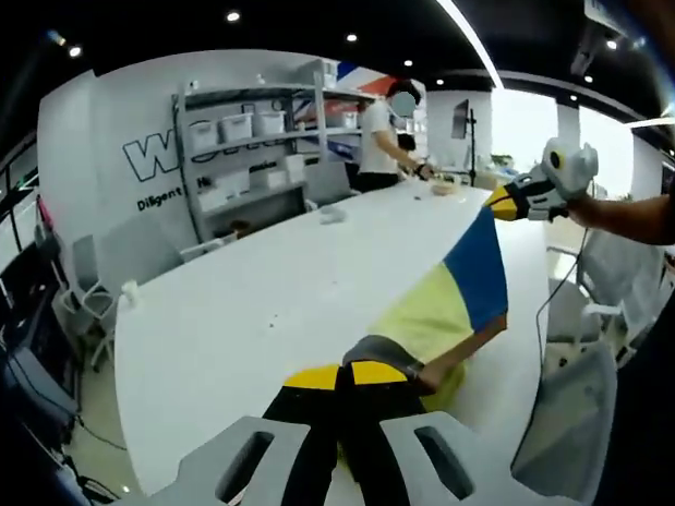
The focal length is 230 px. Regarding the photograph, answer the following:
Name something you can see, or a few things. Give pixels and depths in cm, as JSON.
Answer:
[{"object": "standing person", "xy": [384, 141], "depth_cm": 143.3}, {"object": "garment", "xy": [456, 294], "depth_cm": 22.3}]

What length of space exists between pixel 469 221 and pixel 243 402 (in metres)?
1.143

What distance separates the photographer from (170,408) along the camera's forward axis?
295 mm

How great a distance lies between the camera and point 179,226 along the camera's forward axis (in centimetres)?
209.3

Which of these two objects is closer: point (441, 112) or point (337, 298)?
point (337, 298)

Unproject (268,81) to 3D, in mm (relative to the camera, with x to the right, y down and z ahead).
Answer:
(-894, -2213, 2288)

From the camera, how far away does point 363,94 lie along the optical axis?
2.631 meters

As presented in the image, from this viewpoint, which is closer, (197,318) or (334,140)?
(197,318)

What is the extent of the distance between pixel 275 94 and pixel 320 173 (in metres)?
1.210

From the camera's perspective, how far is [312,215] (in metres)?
1.224

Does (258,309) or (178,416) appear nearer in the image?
(178,416)

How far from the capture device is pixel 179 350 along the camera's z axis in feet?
1.437

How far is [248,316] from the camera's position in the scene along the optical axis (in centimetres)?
55.4

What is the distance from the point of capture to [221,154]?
2234 mm

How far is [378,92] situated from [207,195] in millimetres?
3785

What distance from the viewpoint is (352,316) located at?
0.537 m

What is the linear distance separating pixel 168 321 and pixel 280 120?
2.144 m

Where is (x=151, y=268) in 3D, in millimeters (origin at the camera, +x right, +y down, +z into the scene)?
(-919, 75, 866)
